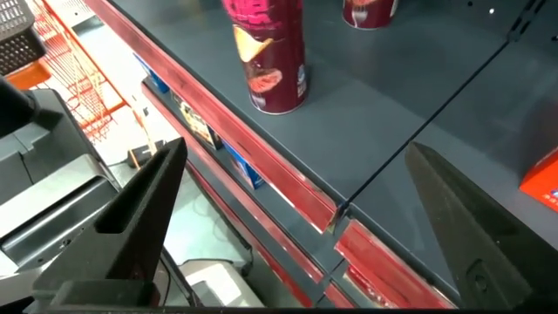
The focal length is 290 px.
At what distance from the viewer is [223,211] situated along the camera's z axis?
1.184m

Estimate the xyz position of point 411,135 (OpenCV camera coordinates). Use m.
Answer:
(0.136, -0.021, 0.289)

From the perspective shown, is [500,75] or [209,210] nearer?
[500,75]

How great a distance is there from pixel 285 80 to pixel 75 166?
0.324m

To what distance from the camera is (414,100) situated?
12.23 inches

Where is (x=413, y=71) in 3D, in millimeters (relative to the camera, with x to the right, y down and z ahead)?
(158, -99, 332)

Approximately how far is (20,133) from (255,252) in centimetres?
86.7

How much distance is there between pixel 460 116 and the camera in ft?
0.966

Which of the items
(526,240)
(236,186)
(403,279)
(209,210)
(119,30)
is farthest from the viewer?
(209,210)

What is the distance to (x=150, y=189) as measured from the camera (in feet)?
0.293

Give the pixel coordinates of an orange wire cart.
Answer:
(75, 64)

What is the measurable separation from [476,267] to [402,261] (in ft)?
0.538

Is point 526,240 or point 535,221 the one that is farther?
point 535,221

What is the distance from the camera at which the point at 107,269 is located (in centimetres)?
6.5

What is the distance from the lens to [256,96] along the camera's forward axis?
1.009 ft

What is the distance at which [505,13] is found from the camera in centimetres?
32.2

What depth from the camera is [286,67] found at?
0.272 meters

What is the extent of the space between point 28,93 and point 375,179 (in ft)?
1.794
